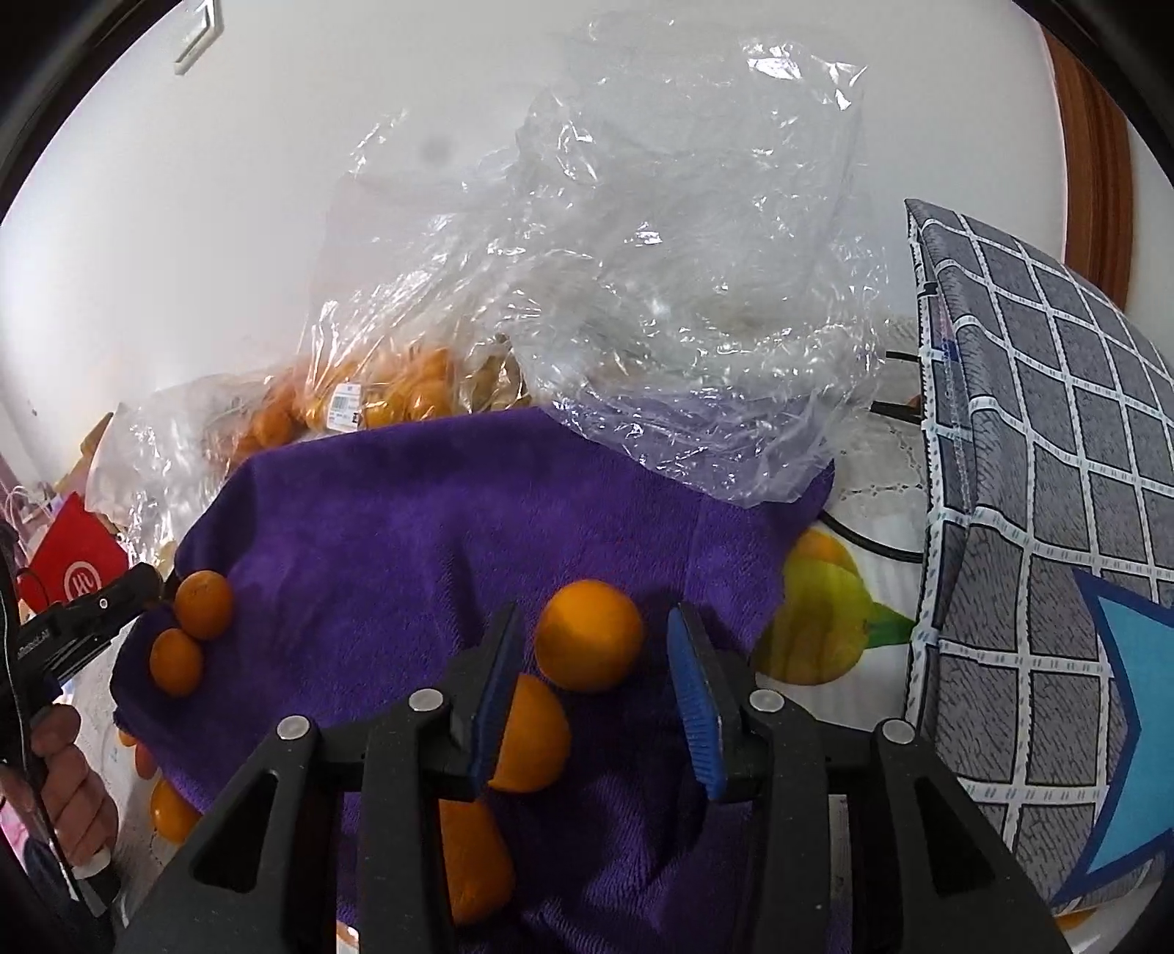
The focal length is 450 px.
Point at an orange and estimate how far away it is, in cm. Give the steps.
Position in the image: (588, 637)
Edges: (542, 615), (635, 661)
Size in the image = √((635 − 542)² + (661 − 615)²) = 104 px
Real size ≈ 2.9 cm
Distance = focal length × real size ÷ size in the image = 450 × 2.9 ÷ 104 = 12.5 cm
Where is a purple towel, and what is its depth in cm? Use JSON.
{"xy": [368, 555], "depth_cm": 20.9}
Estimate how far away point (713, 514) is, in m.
0.139
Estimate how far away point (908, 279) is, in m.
0.272
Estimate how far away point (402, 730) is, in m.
0.065
